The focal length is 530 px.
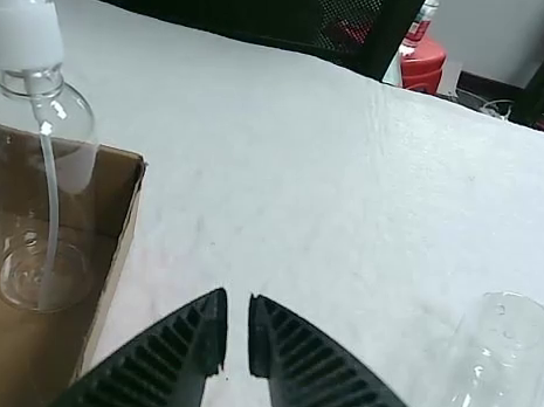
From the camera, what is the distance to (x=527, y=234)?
0.346 m

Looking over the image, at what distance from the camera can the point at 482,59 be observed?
2.084 meters

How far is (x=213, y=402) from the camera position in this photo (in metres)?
0.209

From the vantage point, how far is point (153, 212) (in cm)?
27.7

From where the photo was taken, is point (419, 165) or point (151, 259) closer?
point (151, 259)

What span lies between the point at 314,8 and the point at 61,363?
466mm

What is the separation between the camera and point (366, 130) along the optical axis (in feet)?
1.279

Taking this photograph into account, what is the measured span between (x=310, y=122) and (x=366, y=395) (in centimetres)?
30.1

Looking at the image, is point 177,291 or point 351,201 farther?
point 351,201

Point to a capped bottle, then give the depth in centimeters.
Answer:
[29, 177], 17.5 centimeters

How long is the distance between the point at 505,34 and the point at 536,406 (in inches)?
80.43

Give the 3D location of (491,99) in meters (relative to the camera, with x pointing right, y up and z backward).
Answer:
(0.882, 0.414, -2.159)

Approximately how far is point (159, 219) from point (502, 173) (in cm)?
26.0

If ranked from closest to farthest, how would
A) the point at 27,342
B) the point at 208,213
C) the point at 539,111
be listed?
1. the point at 27,342
2. the point at 208,213
3. the point at 539,111

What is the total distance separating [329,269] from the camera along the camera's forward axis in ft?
0.913

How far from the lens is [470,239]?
328mm

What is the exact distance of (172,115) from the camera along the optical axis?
34.4 cm

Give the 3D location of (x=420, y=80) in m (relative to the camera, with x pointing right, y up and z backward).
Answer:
(0.376, 0.312, -1.359)
